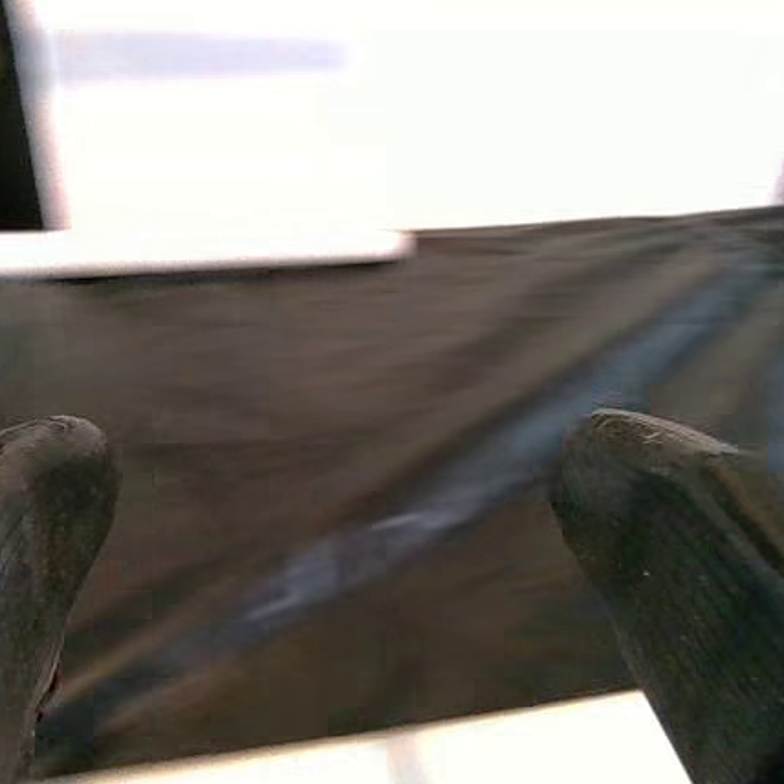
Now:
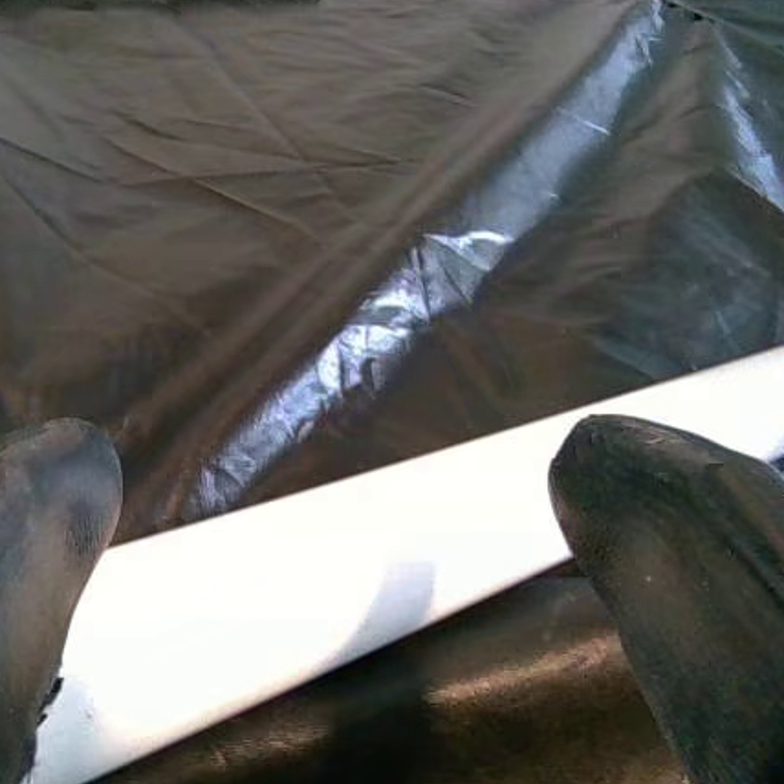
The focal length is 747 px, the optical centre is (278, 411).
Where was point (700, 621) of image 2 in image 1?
on the gripper
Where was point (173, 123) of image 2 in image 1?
[197, 389]
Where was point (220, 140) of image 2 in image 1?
[231, 405]
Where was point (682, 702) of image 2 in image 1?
on the gripper
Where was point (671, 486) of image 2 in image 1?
on the gripper
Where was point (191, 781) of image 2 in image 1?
out of view
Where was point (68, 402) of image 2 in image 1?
out of view
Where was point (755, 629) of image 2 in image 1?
on the gripper
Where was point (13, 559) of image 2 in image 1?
on the gripper
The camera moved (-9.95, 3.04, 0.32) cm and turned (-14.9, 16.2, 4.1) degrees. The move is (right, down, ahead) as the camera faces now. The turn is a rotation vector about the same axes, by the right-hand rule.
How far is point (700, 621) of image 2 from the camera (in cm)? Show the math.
Same point in image 1: it moves with the camera, so can't triangulate
Depth by eye ~ 7.2 cm
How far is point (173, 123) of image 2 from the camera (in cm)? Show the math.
Same point in image 1: (197, 389)
Lens distortion: small
Without the rotation = (197, 389) rotated by (14.9, -16.2, -4.1) degrees = (-49, 193)
Disparity in x = -49 - 173 = -222 px
Pixels from centre = -49 - 278 = -327 px
Depth = (focal length * move right - pixels from centre * move ahead) / disparity = (747 * (-9.95) - (-327) * 0.32) / (-222) = (-7432.65 - (-104.64)) / (-222) = -7328.01 / (-222) = 33.0 cm
